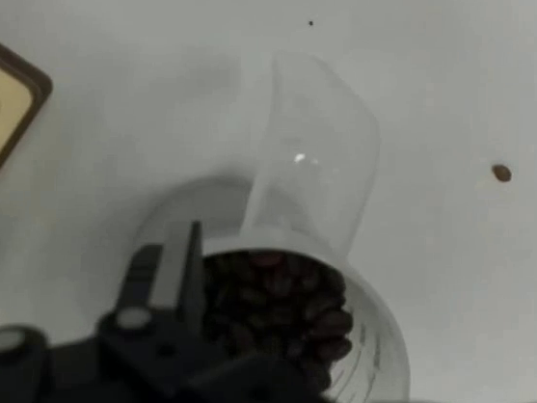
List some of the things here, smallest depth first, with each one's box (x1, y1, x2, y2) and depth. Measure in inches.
- coffee bean: [264, 273, 294, 298], 8.3 in
- coffee bean: [249, 251, 283, 269], 8.3 in
- coffee bean: [309, 310, 354, 338], 8.3 in
- coffee bean: [303, 292, 343, 322], 8.3 in
- coffee bean: [230, 255, 257, 283], 8.4 in
- coffee bean: [316, 338, 353, 362], 8.4 in

